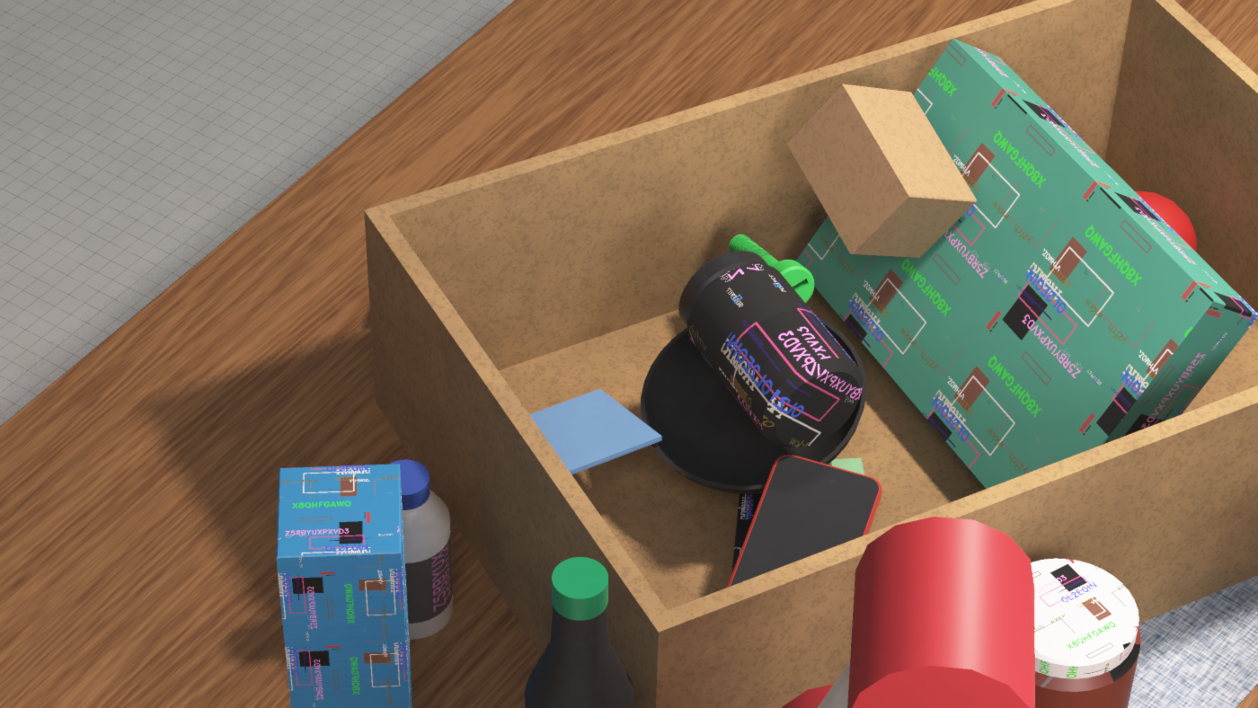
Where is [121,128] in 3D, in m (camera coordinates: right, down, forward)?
(-0.556, -0.247, 3.118)

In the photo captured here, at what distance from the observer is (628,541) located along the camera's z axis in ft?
6.020

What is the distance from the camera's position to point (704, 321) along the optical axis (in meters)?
1.804

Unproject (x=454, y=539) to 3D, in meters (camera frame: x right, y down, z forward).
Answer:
(-0.113, 0.120, 1.837)

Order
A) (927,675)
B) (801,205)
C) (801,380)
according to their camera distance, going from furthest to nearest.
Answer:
(801,205), (801,380), (927,675)

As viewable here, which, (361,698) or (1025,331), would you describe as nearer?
(361,698)

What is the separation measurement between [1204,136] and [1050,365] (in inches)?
10.80

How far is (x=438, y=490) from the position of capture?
1.859 m

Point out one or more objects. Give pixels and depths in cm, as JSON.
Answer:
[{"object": "box", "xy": [1032, 288], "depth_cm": 183.6}]

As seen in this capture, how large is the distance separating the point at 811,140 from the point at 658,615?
442 mm

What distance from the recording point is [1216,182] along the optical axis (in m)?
1.998

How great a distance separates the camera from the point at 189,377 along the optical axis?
1944 mm

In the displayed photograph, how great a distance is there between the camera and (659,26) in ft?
7.374

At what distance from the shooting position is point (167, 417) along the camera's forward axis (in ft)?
6.284

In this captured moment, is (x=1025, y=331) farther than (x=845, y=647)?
Yes

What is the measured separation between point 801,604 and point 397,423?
397mm

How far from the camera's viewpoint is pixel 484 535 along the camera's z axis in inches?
70.69

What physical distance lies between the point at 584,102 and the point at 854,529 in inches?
21.38
